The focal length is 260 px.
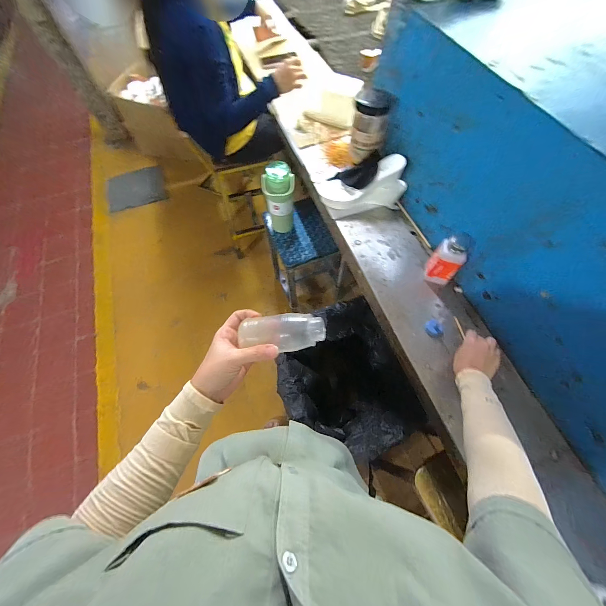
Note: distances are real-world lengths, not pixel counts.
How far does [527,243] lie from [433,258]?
0.188 metres

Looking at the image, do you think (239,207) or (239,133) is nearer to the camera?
(239,133)

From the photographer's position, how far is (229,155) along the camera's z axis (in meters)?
1.058

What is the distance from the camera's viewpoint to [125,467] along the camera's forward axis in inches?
11.65

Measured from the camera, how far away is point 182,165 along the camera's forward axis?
2.075m

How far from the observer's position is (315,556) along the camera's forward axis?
7.61 inches

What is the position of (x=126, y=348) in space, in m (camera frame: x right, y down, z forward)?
(-0.959, 0.245, 1.436)

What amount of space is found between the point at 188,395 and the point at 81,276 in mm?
1808

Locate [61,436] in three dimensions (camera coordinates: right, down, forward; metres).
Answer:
(-1.171, 0.648, 1.282)

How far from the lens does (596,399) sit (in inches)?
17.94

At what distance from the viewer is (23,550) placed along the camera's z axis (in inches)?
8.97

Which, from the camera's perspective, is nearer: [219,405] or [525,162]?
[219,405]

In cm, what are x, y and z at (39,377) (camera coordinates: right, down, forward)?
(-137.4, 39.0, 138.1)

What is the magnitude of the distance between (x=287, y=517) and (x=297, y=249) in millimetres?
917

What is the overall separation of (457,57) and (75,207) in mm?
2239

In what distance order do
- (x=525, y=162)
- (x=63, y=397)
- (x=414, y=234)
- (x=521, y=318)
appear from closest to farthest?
(x=525, y=162), (x=521, y=318), (x=414, y=234), (x=63, y=397)

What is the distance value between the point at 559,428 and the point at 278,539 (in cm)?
60.7

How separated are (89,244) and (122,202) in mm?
372

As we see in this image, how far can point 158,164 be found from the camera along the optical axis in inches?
81.14

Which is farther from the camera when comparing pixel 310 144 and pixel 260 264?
pixel 260 264

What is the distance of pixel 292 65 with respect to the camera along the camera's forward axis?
78.2 centimetres

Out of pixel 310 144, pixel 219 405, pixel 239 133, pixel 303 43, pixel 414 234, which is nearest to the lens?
pixel 219 405

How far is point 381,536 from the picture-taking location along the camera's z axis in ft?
0.688
